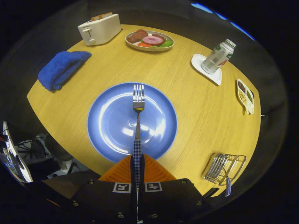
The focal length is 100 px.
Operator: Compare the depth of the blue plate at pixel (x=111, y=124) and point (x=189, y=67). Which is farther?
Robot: point (x=189, y=67)
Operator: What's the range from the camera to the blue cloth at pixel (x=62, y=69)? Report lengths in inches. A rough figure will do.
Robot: 8
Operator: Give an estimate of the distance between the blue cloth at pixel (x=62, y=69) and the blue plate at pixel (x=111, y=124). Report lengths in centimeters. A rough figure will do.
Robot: 25
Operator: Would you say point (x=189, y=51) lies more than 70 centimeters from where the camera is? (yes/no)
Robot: No
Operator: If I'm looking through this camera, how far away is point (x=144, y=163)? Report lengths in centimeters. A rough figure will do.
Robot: 11
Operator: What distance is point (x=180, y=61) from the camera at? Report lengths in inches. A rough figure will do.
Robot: 13
